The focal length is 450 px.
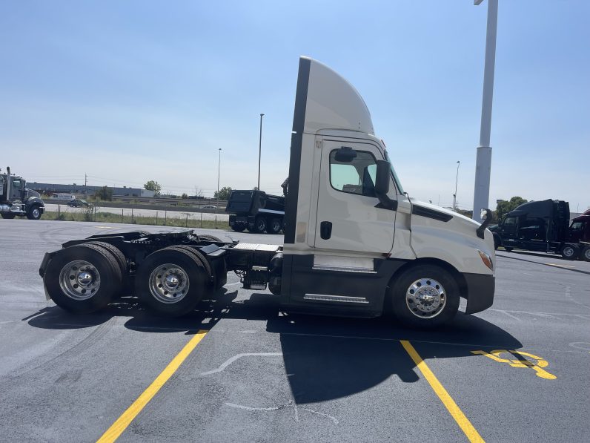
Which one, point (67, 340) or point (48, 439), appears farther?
point (67, 340)

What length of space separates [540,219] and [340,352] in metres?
23.3

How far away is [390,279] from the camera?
21.6 ft

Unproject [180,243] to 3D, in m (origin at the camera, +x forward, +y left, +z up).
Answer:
(7.79, 1.98, -0.37)

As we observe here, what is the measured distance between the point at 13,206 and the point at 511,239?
105ft

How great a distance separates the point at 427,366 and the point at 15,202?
3269 centimetres

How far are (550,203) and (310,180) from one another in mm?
22992

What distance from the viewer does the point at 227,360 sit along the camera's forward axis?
5.09 meters

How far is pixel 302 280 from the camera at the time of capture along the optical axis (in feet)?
21.2

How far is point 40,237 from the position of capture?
58.4ft

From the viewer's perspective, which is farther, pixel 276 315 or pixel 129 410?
pixel 276 315

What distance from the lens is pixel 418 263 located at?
258 inches

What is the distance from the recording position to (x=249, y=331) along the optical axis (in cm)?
625

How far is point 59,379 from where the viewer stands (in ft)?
14.5

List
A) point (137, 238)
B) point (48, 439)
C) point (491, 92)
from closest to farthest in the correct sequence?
1. point (48, 439)
2. point (137, 238)
3. point (491, 92)

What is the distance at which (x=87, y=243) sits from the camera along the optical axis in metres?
7.16

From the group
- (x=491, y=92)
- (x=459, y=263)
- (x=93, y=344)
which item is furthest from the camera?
(x=491, y=92)

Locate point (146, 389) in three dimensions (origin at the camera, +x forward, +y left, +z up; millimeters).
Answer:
(4238, 1401, -1586)

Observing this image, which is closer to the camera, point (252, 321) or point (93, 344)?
point (93, 344)

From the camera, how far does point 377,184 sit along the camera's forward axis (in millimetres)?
6152

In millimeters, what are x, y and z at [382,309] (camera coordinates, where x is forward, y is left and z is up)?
(6582, -1286, -1280)

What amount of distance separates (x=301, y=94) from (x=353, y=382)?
3928 mm

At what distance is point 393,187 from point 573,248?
72.0ft
